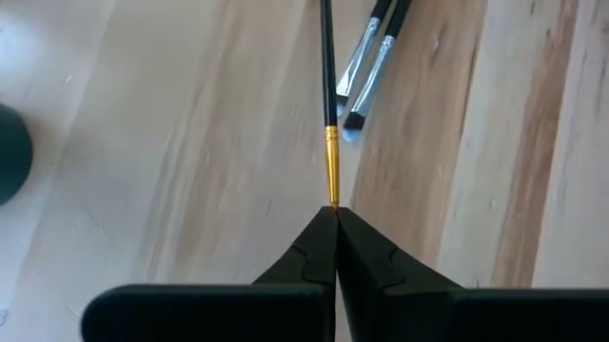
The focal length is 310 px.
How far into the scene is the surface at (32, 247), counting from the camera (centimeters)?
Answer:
Roughly 13.5 cm.
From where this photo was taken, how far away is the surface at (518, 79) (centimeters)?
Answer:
Roughly 14.8 cm.
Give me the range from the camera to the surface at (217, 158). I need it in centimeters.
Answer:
Roughly 14.1 cm.
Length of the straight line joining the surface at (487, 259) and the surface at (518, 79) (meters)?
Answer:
Roughly 0.088 m.
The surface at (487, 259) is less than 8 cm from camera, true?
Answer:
No.
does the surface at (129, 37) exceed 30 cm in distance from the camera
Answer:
No.
